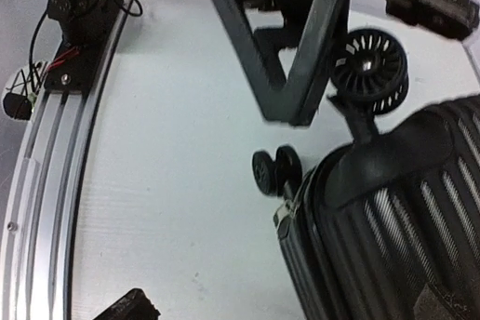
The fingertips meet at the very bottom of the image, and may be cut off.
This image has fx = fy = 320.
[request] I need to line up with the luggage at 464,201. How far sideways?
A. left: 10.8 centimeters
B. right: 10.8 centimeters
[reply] B.
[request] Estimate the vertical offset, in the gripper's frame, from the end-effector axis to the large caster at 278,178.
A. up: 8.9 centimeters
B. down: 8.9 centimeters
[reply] B.
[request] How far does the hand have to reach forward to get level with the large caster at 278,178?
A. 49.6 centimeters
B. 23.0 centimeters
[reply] B.
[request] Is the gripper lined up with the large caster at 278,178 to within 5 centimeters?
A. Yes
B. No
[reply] B.
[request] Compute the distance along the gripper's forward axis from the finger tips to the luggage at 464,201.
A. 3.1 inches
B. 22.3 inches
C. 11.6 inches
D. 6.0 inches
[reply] A.
